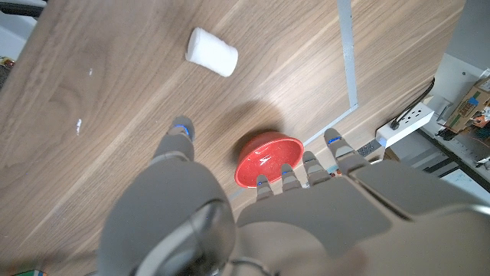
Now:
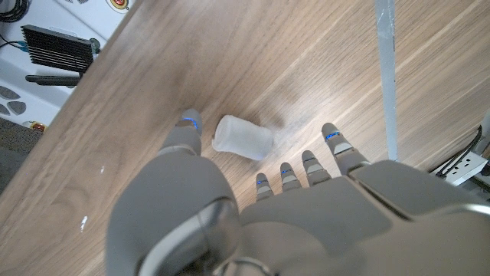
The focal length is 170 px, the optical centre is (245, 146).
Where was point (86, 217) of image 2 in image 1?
[80, 120]
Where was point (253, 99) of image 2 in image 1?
[220, 16]
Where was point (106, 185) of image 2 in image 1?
[96, 89]
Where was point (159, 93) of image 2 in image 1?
out of view
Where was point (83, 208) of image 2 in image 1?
[77, 109]
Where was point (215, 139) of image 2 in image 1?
[187, 53]
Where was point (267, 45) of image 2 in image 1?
out of view
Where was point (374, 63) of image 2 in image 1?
out of view
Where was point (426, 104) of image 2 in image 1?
[381, 47]
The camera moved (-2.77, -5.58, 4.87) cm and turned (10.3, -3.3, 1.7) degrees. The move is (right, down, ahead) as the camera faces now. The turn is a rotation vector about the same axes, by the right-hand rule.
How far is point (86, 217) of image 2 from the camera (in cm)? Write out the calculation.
Same point in image 1: (80, 120)
Lens distortion: small, but non-square pixels can throw off triangulation
Estimated depth ≈ 18.8 cm
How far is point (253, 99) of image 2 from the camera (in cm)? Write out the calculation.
Same point in image 1: (220, 16)
Lens distortion: small, but non-square pixels can throw off triangulation
Estimated depth ≈ 17.0 cm
